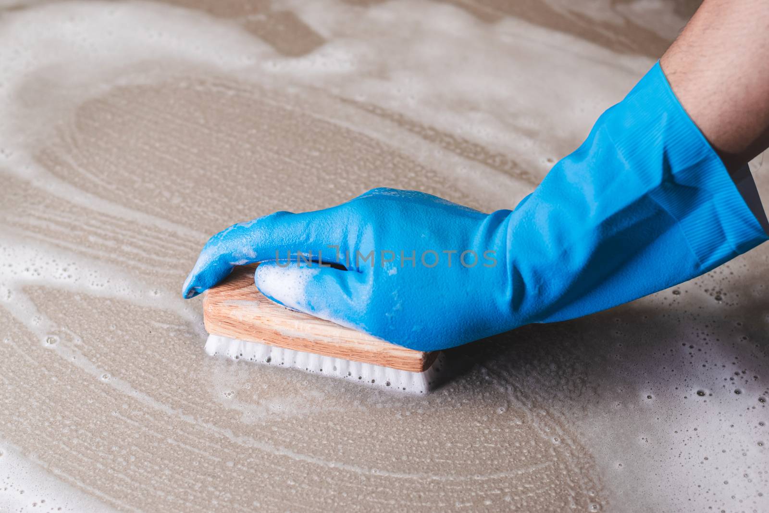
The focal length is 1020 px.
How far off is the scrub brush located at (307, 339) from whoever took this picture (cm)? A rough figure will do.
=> 51 cm.
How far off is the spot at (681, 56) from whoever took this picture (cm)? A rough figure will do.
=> 45 cm.
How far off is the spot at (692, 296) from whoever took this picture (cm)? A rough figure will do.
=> 57 cm.
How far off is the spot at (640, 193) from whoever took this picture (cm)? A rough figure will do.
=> 45 cm.
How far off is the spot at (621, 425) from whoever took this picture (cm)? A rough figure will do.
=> 51 cm.
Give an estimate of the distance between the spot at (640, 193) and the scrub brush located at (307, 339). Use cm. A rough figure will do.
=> 18 cm.
